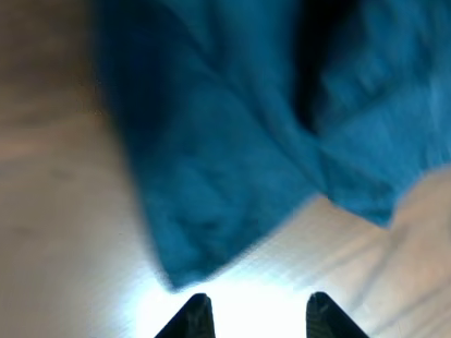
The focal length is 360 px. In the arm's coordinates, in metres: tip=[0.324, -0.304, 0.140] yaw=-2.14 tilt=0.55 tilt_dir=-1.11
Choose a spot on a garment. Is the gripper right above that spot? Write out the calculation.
Garment: at (291, 94)
Going straight down, the gripper lands at: (192, 237)
Gap right in the picture ~ 0.068 m
Gap up in the picture ~ 0.100 m
Picture right, in the arm's axes = (cos(yaw), sin(yaw)) = (cos(-2.14), sin(-2.14)) = (-0.539, -0.842)
Picture up, in the arm's axes = (-sin(yaw), cos(yaw)) = (0.842, -0.539)
Move = gap right * picture right + gap up * picture up = 0.068 * (-0.539, -0.842) + 0.100 * (0.842, -0.539) = (0.048, -0.111) m
Target = tip + move = (0.324, -0.304) + (0.048, -0.111) = (0.372, -0.415) m
Distance to move = sqrt(0.048**2 + (-0.111)**2) = 0.121 m
Lined up (within 0.02 m)? 0.121 >= 0.02, so no
